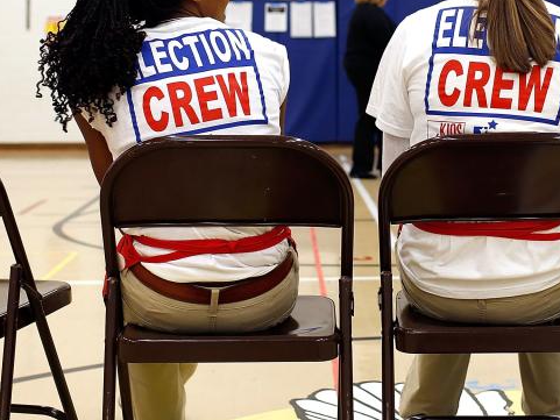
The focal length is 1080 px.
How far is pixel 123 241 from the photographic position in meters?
1.98

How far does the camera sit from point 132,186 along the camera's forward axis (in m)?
1.73

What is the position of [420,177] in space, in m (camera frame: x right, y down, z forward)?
(0.23, -0.05, 1.74)

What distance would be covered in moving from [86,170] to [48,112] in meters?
1.84

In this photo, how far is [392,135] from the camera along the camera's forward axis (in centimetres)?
205

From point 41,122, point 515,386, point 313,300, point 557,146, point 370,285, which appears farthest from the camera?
point 41,122

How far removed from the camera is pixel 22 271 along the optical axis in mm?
1988

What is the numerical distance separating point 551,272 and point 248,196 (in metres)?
0.57

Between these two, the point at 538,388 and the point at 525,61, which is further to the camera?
the point at 538,388

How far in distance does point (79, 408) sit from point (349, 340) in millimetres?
1091

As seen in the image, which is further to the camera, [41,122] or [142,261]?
[41,122]

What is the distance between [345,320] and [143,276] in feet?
1.21

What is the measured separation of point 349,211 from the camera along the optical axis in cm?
173

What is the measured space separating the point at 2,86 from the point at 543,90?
30.4 feet

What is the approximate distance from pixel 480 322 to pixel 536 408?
1.63ft

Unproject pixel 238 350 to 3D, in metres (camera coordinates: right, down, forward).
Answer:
(-0.07, 0.23, 1.77)

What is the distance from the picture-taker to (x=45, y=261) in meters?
4.75

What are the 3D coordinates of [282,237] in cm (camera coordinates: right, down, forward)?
(0, 5, 196)

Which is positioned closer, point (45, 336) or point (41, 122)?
point (45, 336)

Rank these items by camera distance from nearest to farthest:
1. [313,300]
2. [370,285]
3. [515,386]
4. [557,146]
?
[557,146], [313,300], [515,386], [370,285]

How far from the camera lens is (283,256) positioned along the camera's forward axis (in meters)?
1.96

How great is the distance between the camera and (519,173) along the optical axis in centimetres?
173

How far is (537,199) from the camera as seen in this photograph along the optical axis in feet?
5.74
